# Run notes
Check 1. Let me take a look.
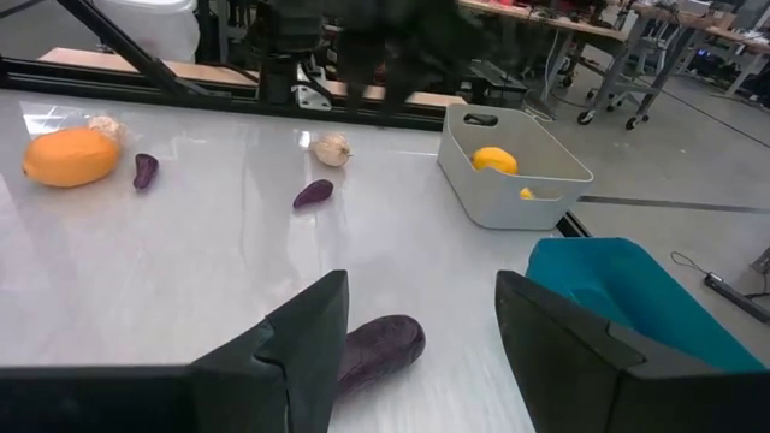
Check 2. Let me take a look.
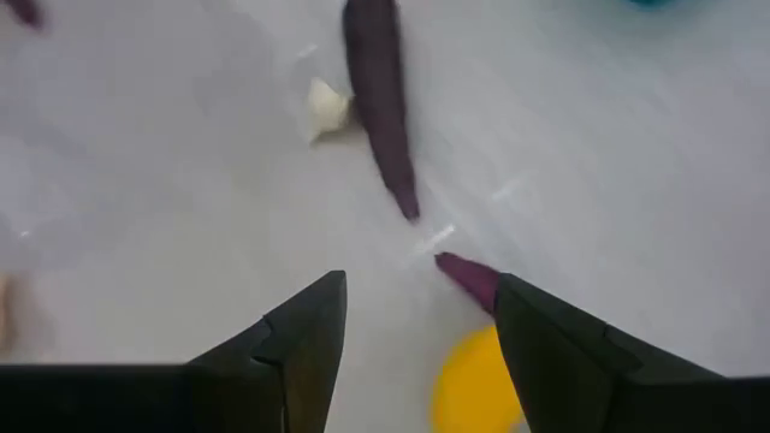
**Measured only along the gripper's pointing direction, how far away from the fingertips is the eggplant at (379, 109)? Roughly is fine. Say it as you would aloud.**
one hundred fifty-nine millimetres

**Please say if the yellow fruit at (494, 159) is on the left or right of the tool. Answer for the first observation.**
right

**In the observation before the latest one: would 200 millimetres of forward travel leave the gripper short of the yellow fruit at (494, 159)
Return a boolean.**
true

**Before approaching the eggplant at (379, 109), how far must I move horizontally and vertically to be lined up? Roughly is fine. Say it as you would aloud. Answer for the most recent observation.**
left sixteen millimetres and up thirty-four millimetres

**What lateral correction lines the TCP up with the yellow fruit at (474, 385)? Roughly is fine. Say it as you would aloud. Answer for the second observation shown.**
right thirty-two millimetres

